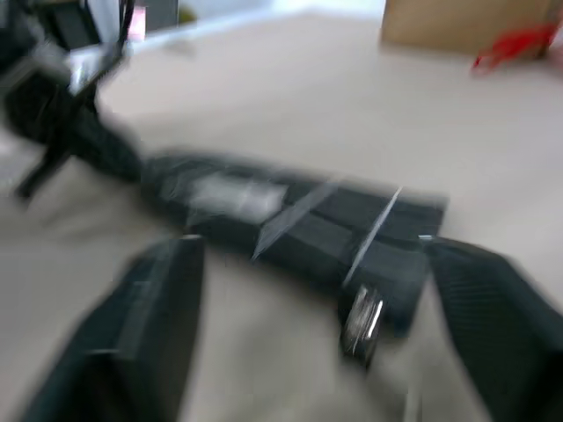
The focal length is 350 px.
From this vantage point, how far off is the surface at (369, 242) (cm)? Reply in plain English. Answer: The camera is 17.9 centimetres from the surface at (369, 242).
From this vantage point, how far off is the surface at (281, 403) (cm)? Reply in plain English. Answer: The camera is 13.4 centimetres from the surface at (281, 403).
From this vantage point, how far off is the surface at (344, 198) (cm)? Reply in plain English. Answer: The camera is 21.2 centimetres from the surface at (344, 198).
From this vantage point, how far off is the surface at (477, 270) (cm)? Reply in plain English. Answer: The camera is 7.5 centimetres from the surface at (477, 270).
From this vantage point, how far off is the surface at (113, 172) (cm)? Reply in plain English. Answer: The camera is 25.0 centimetres from the surface at (113, 172).
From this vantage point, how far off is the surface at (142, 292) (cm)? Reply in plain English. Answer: The camera is 6.3 centimetres from the surface at (142, 292).
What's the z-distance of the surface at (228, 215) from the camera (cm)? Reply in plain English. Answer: 20.7 centimetres.
